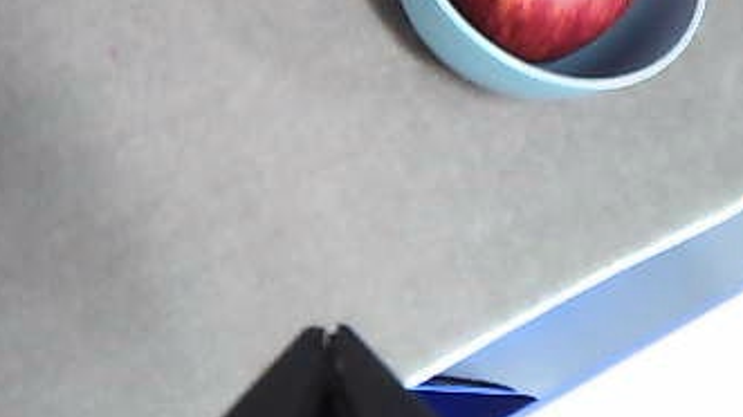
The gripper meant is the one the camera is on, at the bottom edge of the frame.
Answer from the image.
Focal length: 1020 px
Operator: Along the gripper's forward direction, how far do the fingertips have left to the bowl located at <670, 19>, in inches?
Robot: 10.1 inches
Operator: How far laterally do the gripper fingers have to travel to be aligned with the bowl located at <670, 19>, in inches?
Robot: 4.8 inches to the right
